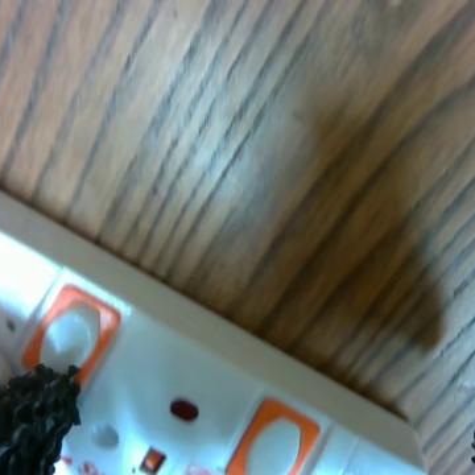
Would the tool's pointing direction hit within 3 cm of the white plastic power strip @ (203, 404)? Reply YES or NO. YES.
